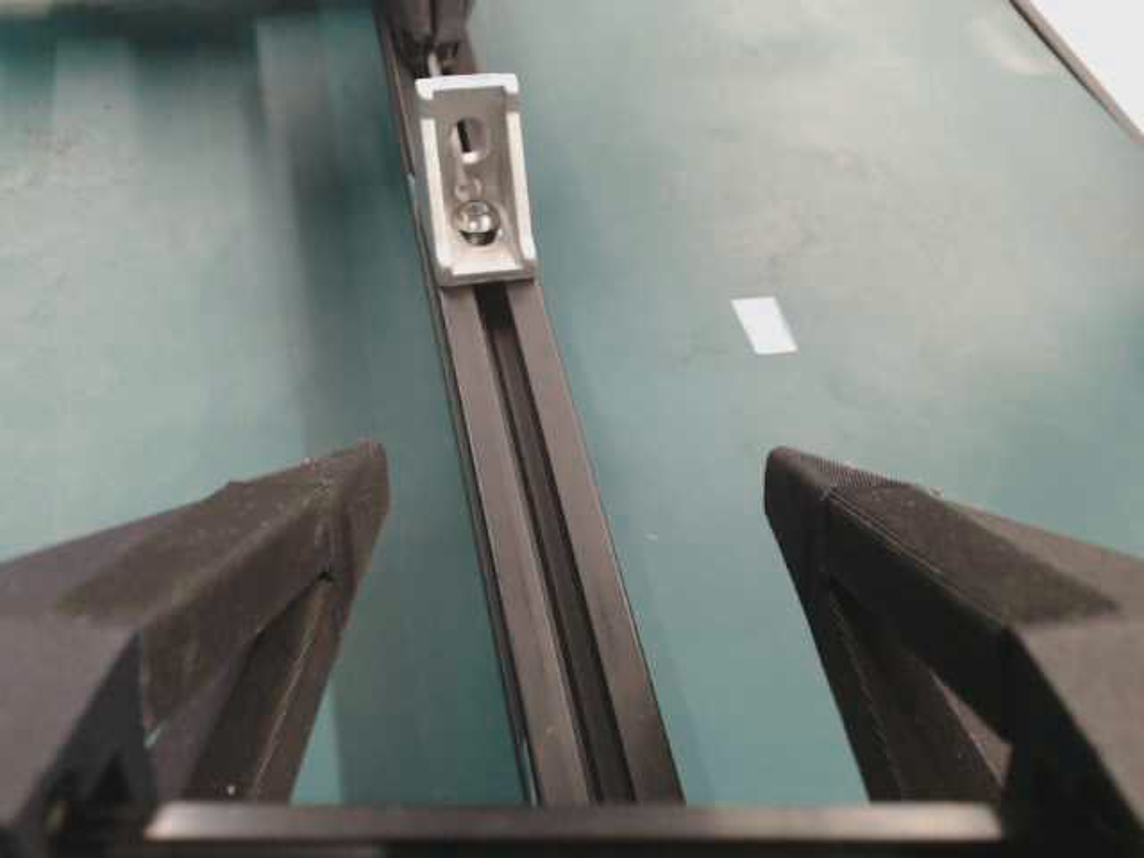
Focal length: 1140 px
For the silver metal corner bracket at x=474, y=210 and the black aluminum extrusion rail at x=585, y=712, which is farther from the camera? the silver metal corner bracket
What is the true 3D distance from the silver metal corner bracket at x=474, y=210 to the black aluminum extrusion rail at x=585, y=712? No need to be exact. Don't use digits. ten centimetres
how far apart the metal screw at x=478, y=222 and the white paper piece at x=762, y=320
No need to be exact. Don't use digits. eight centimetres
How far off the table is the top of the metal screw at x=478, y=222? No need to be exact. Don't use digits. four centimetres
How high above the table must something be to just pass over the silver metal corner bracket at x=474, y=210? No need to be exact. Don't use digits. six centimetres
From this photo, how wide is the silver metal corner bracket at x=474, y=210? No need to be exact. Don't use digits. two centimetres
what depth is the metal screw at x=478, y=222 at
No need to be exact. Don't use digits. twenty-two centimetres
